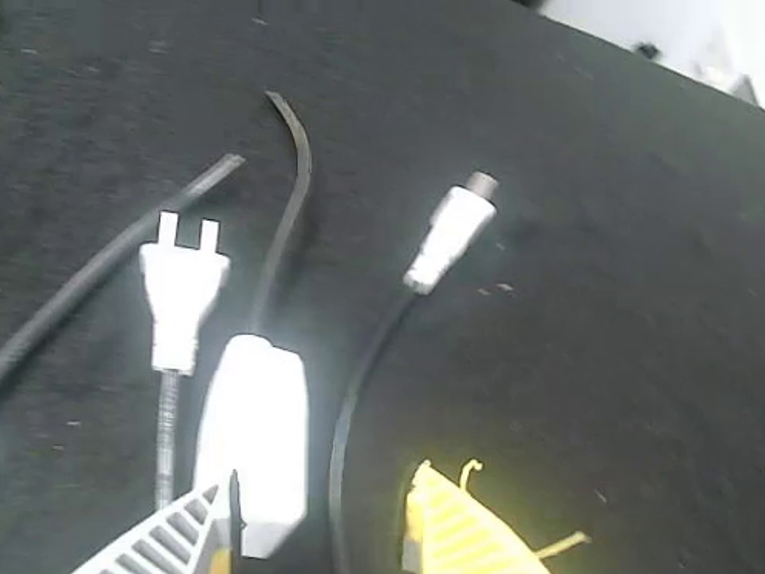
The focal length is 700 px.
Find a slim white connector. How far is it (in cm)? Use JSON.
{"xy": [452, 235], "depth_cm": 25.8}
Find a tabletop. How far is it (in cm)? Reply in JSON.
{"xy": [14, 93], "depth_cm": 23.8}
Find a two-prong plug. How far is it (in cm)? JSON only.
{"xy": [182, 293], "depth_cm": 20.7}
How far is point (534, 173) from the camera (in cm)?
30.3
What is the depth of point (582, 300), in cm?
27.2
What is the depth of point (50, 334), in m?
0.200
